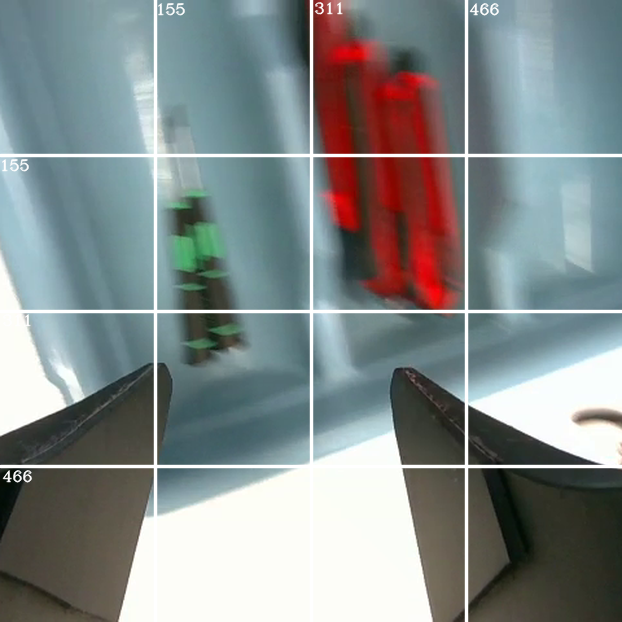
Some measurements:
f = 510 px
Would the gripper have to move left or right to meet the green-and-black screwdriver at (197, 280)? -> left
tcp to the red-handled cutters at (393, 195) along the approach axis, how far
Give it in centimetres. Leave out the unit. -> 16.3
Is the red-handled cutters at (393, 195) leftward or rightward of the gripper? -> right
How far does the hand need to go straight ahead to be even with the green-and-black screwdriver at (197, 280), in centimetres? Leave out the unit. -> 12.7
